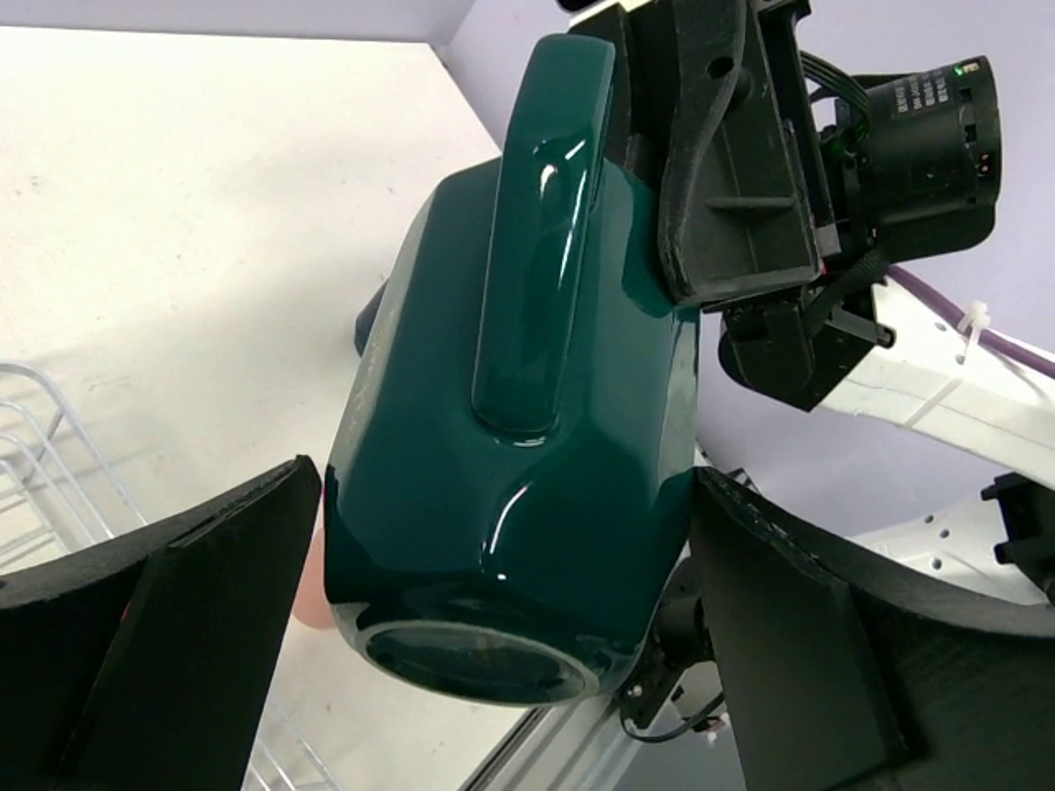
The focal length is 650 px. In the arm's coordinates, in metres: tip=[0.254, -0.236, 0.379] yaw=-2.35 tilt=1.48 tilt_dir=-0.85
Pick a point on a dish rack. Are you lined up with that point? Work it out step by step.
Dish rack: pixel (63, 498)
Spot straight below the gripper: (499, 476)
Offset right in the image ≈ -0.096 m
Offset up in the image ≈ 0.100 m (measured in the arm's xy plane; from this camera angle, the point appears below the landing spot)
Image right, in the arm's axes = (cos(yaw), sin(yaw)) = (cos(-2.35), sin(-2.35)) = (-0.703, -0.711)
Image up, in the arm's axes = (-sin(yaw), cos(yaw)) = (0.711, -0.703)
Move = offset right × image right + offset up × image up = -0.096 × (-0.703, -0.711) + 0.100 × (0.711, -0.703) = (0.139, -0.002) m
Goal = tip + move = (0.254, -0.236) + (0.139, -0.002) = (0.393, -0.238) m
Distance to move = √(0.139² + (-0.002)²) = 0.139 m
Lined up (within 0.02 m)? 0.139 ≥ 0.02, so no
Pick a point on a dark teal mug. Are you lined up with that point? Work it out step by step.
Dark teal mug: pixel (511, 468)
Spot straight below the gripper: (499, 476)
Offset right in the image ≈ -0.017 m
Offset up in the image ≈ -0.017 m
Image right, in the arm's axes = (cos(yaw), sin(yaw)) = (cos(-2.35), sin(-2.35)) = (-0.703, -0.711)
Image up, in the arm's axes = (-sin(yaw), cos(yaw)) = (0.711, -0.703)
Move = offset right × image right + offset up × image up = -0.017 × (-0.703, -0.711) + (-0.017) × (0.711, -0.703) = (0.000, 0.024) m
Goal = tip + move = (0.254, -0.236) + (0.000, 0.024) = (0.254, -0.212) m
Distance to move = √(0.000² + 0.024²) = 0.024 m
Lined up (within 0.02 m)? 0.024 ≥ 0.02, so no
